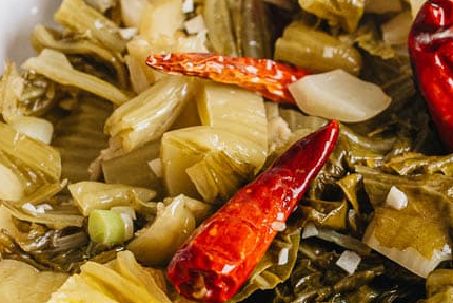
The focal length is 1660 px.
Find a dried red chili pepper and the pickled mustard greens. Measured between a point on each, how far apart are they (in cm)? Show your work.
Dried red chili pepper: pixel (248, 223), depth ≈ 33.2 cm
Pickled mustard greens: pixel (379, 246), depth ≈ 34.0 cm
Difference in the image plane ≈ 2.7 cm
Depth difference = 34.0 − 33.2 = 0.8 cm
Distance = √(difference in the image plane² + depth difference²) = √(2.7² + 0.8²) = 2.8 cm
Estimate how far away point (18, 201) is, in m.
0.358
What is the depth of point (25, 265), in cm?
34.4
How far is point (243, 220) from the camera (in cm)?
33.2
